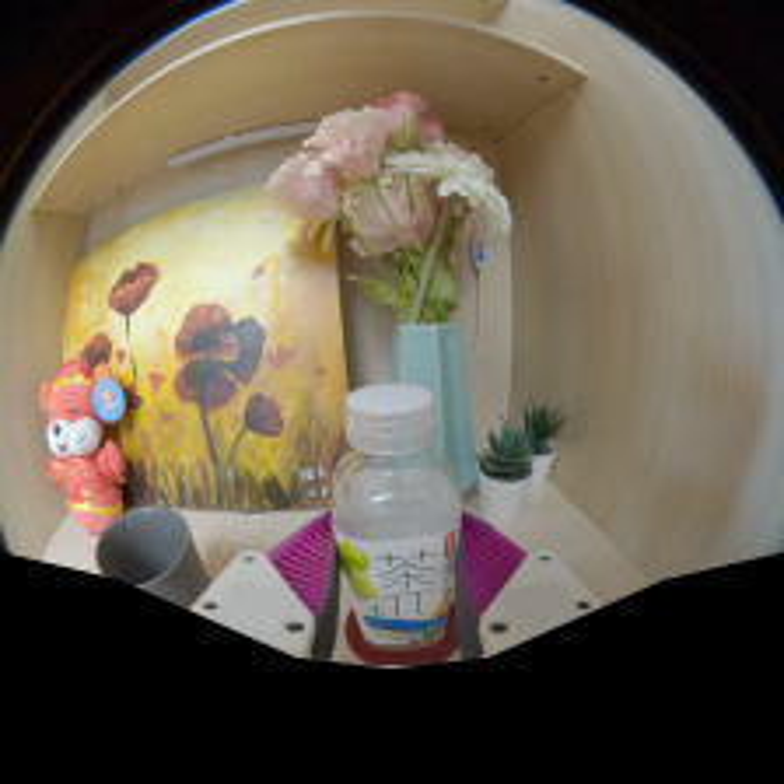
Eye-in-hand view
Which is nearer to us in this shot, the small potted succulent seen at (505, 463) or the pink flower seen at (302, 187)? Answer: the pink flower
